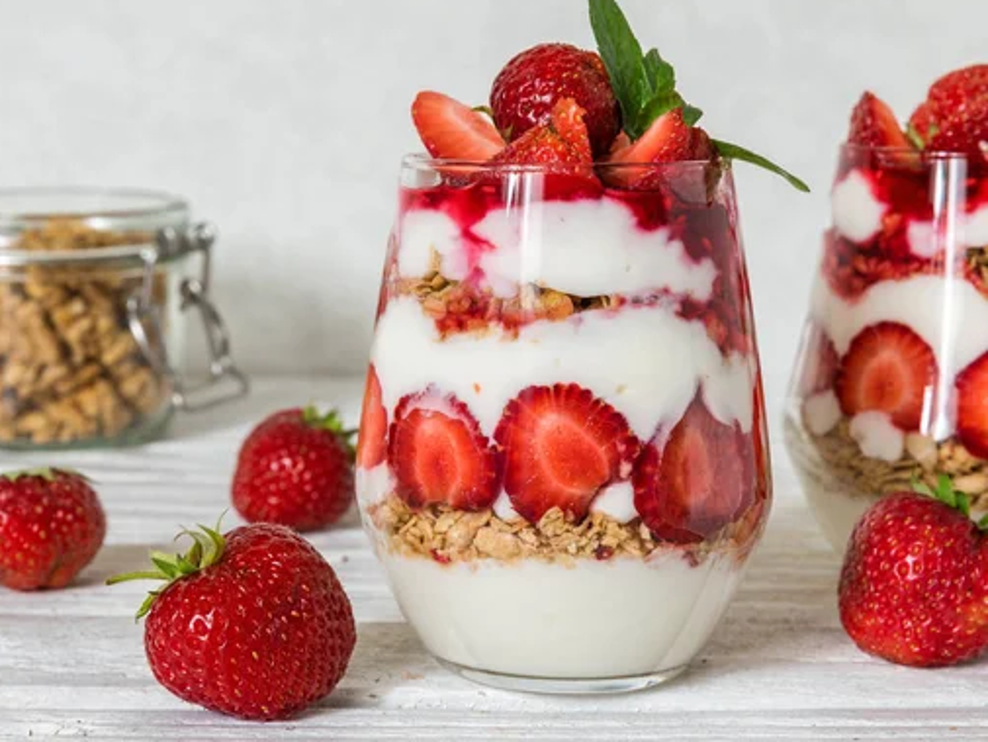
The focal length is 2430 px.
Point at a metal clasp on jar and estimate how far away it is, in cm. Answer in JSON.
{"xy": [206, 310], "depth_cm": 75.5}
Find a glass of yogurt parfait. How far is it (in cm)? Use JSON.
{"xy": [568, 378], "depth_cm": 45.3}
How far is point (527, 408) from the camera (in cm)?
45.4
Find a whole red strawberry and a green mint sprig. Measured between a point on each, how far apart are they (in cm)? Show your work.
Whole red strawberry: at (247, 623), depth ≈ 45.2 cm
Green mint sprig: at (650, 79), depth ≈ 47.0 cm
Offset across the image ≈ 12.9 cm
Depth offset = 47.0 − 45.2 = 1.8 cm
Distance = √(offset across the image² + depth offset²) = √(12.9² + 1.8²) = 13.0 cm
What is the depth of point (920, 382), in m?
0.52
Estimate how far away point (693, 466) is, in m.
0.46
